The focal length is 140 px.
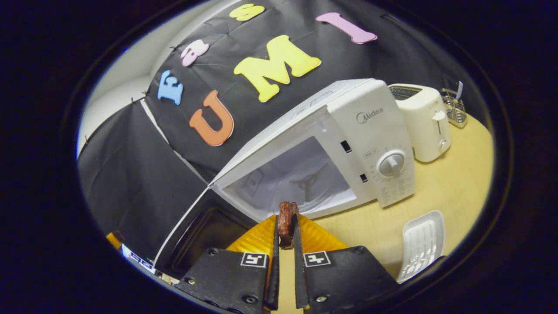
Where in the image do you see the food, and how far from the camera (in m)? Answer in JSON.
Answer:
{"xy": [285, 222], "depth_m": 0.111}

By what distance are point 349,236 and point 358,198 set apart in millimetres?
93

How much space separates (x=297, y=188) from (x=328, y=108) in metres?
0.294

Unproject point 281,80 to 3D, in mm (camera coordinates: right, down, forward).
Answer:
(6, -421, 538)

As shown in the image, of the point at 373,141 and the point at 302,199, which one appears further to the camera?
the point at 302,199

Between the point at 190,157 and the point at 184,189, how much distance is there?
0.287m

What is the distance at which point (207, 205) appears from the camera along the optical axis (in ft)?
0.870

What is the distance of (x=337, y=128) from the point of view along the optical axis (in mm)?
154

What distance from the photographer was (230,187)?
1.041 ft

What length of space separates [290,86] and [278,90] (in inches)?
2.25

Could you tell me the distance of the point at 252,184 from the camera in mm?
393

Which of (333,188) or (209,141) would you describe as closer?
(333,188)

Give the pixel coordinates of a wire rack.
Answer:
(453, 107)

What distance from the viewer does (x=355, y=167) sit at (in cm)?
18.3

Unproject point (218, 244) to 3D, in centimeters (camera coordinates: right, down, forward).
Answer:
(-14.6, 22.2, 24.4)

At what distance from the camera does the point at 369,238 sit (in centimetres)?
18.0

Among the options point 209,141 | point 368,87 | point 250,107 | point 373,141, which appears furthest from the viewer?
point 209,141

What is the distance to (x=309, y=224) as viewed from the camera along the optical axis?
114mm

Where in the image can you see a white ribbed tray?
[420,244]

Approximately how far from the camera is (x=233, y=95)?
1.999 ft

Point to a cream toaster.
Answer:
[420,122]
